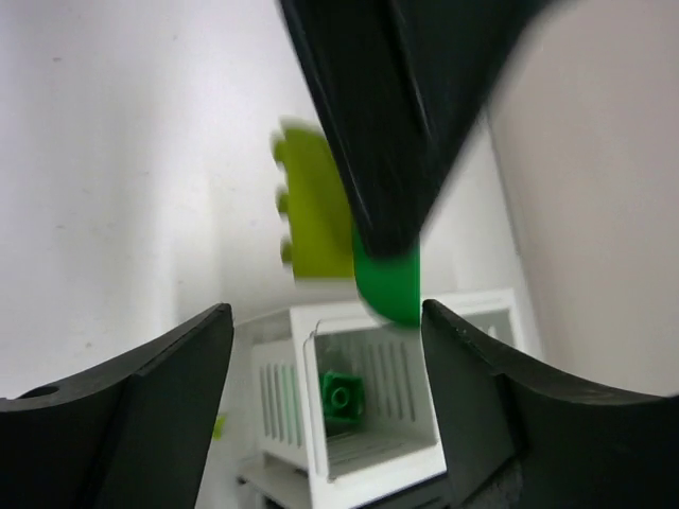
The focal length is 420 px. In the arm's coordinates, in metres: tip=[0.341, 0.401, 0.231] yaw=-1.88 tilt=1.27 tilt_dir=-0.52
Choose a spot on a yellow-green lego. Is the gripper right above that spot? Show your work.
Yellow-green lego: pixel (319, 251)
Where the gripper would land: (327, 311)
Gap right in the image ≈ -0.019 m
Gap up in the image ≈ 0.012 m
Image right, in the arm's axes = (cos(yaw), sin(yaw)) = (cos(-1.88), sin(-1.88)) = (-0.304, -0.953)
Image up, in the arm's axes = (-sin(yaw), cos(yaw)) = (0.953, -0.304)
Move = gap right · image right + gap up · image up = -0.019 · (-0.304, -0.953) + 0.012 · (0.953, -0.304) = (0.017, 0.014) m
Goal = tip + move = (0.341, 0.401) + (0.017, 0.014) = (0.358, 0.415) m
Distance to move = √(0.017² + 0.014²) = 0.022 m
Lined up (within 0.02 m)? 0.022 ≥ 0.02, so no
